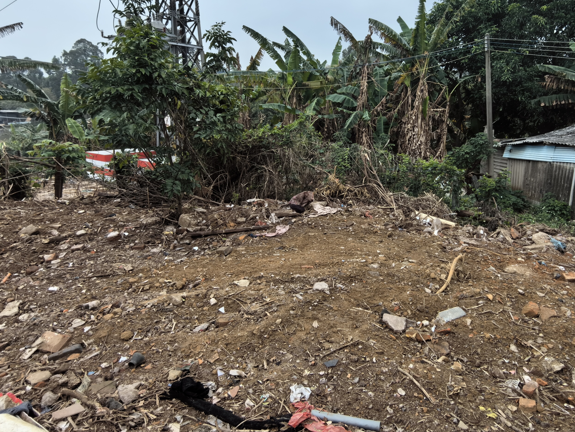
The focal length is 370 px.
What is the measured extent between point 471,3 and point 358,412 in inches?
543

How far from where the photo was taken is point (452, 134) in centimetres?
1454

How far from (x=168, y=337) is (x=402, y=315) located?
1.69 meters

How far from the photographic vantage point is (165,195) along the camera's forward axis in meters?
5.28

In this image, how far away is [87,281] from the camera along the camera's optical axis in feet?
12.6

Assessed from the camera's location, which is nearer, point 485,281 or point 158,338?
point 158,338

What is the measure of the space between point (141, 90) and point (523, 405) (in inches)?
179

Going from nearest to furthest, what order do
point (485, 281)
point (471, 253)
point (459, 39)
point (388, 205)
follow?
point (485, 281)
point (471, 253)
point (388, 205)
point (459, 39)

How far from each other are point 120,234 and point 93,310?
5.81ft

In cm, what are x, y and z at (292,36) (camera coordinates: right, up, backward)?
(19, 500, -989)

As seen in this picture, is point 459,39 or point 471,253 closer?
point 471,253

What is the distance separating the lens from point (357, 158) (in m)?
7.12

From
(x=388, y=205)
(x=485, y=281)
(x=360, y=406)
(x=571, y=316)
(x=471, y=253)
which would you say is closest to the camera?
(x=360, y=406)

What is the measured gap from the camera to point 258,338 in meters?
2.66

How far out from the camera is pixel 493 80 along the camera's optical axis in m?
12.7

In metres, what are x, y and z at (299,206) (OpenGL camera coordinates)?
(0.23, 0.18, -5.71)

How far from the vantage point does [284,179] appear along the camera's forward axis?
6.54 m

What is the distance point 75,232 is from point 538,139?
410 inches

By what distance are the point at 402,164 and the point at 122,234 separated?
4.94 metres

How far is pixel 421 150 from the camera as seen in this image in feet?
30.7

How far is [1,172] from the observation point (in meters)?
6.68

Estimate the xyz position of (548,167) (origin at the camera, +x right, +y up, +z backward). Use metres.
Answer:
(6.83, 1.26, -8.68)
